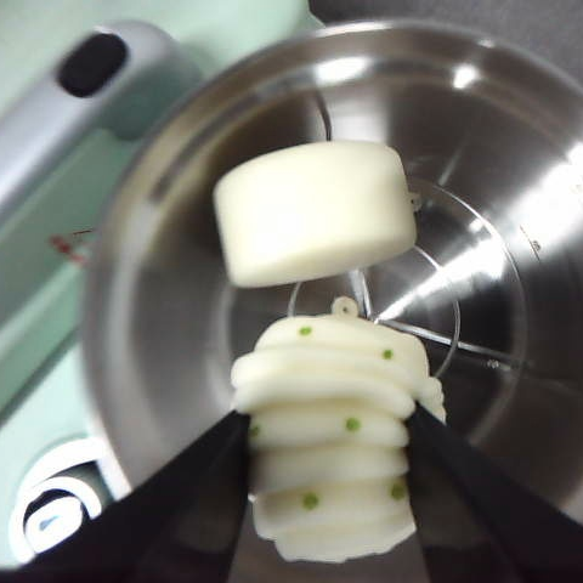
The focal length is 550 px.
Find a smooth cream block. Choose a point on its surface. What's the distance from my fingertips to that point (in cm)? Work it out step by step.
Where the fingertips would meet: at (329, 421), depth ≈ 12.3 cm
Smooth cream block: at (322, 209), depth ≈ 15.7 cm
Ahead = object depth - fingertip depth = 15.7 - 12.3 = 3.4 cm
Right of the fingertips ≈ -0.2 cm
Down from the fingertips ≈ -5.3 cm
Straight-line distance = √(ahead² + right² + down²) = √(3.4² + (-0.2)² + (-5.3)²) = 6.3 cm
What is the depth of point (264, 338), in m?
0.120
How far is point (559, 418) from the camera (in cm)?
16.5
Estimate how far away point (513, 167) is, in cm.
16.6
